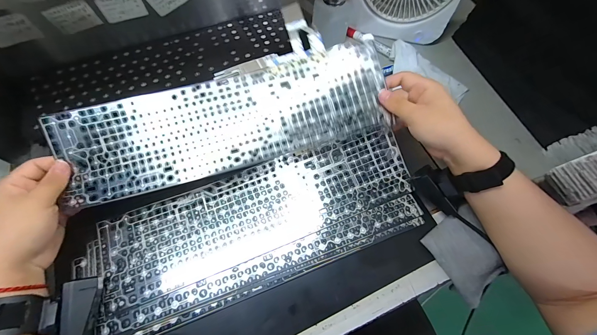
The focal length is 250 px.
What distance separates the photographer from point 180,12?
1.531 ft

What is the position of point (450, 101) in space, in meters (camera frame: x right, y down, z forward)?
(0.185, -0.081, 0.309)

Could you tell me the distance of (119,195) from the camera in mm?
309

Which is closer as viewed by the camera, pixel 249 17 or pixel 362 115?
pixel 362 115

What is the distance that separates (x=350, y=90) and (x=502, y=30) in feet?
1.060

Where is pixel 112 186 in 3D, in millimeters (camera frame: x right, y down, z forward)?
(-229, 23, 312)

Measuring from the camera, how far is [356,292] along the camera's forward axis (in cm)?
31.6

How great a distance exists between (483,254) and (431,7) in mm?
427

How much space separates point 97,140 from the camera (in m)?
0.317

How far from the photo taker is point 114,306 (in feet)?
0.978

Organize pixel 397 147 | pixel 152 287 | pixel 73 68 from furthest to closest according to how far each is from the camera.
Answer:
1. pixel 73 68
2. pixel 397 147
3. pixel 152 287

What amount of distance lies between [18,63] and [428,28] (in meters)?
0.746

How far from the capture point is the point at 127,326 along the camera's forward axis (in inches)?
11.39

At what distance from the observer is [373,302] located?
12.38 inches

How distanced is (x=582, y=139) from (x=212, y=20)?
0.649 metres

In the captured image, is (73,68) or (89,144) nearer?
(89,144)

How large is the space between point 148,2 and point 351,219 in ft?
1.503

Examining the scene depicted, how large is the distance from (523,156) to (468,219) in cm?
17.7

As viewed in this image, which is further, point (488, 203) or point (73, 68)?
point (73, 68)

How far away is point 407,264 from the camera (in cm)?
33.5

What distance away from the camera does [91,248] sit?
325mm

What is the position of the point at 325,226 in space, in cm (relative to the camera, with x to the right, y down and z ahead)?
(3.7, 8.1, 34.8)

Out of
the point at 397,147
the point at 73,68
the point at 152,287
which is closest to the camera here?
the point at 152,287
